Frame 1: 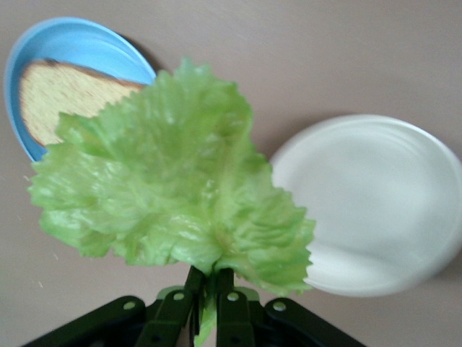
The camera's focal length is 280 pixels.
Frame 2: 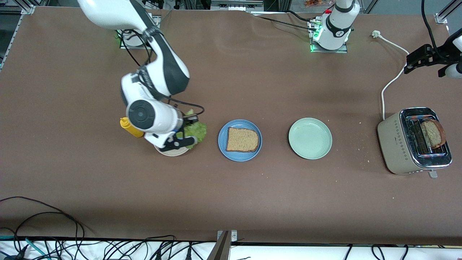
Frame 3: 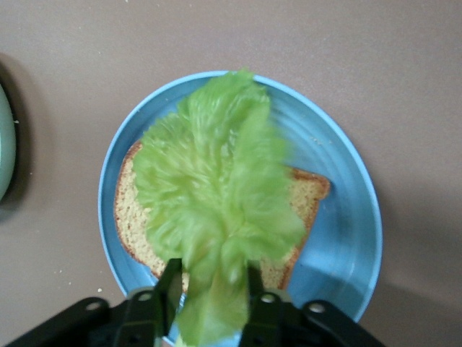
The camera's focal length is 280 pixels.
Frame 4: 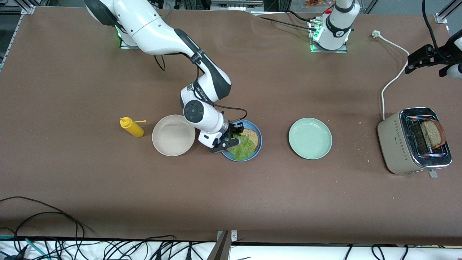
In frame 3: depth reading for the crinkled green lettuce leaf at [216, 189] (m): 0.156
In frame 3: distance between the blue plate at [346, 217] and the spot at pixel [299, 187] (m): 0.033
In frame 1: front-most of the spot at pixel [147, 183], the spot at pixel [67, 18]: spot at pixel [147, 183]
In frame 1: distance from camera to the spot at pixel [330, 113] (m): 0.281
